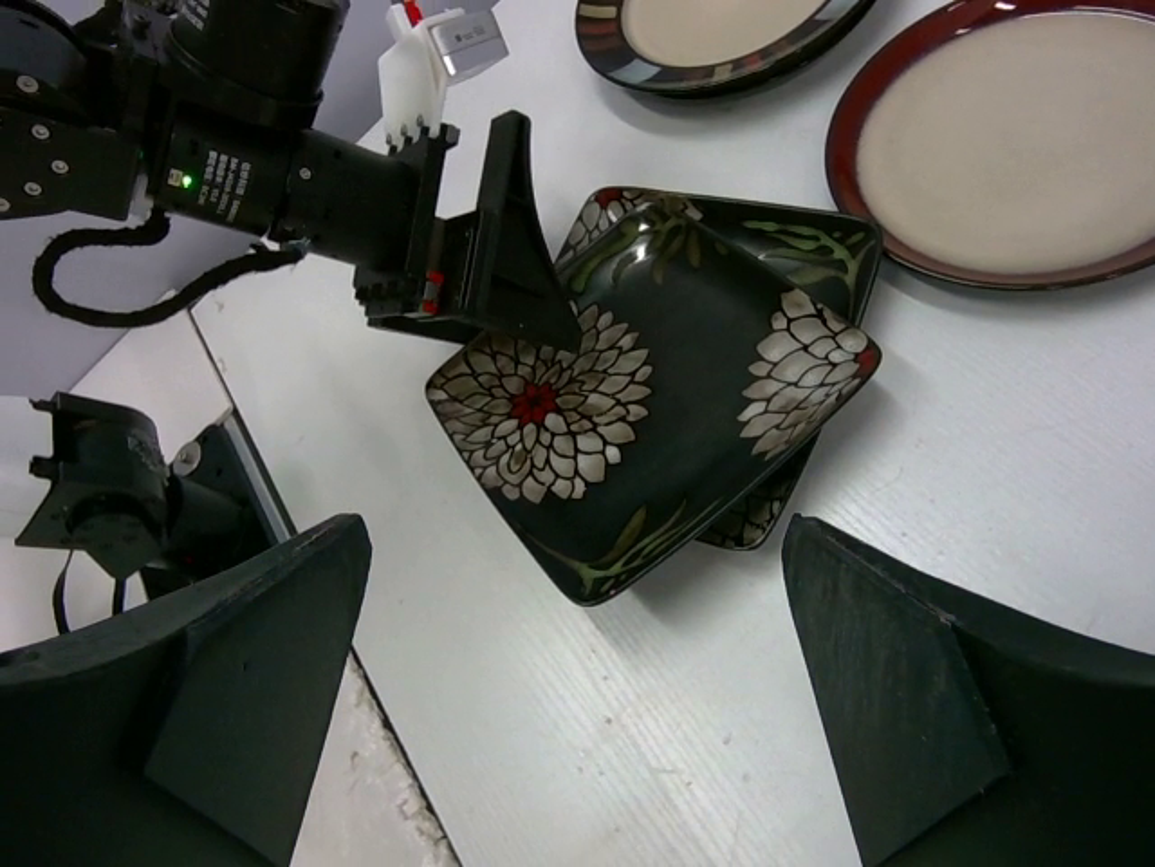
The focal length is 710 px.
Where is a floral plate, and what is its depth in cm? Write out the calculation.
Position in the image: (607, 450)
Endpoints: (498, 508), (777, 276)
Span in the image = √((777 - 498)² + (508 - 276)²) = 363 px
Actual span ≈ 19.0 cm
Distance = focal length × actual span / span in the image = 710 × 19.0 / 363 = 37.2 cm
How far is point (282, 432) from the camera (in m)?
0.536
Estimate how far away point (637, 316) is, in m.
0.412
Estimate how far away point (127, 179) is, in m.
0.268
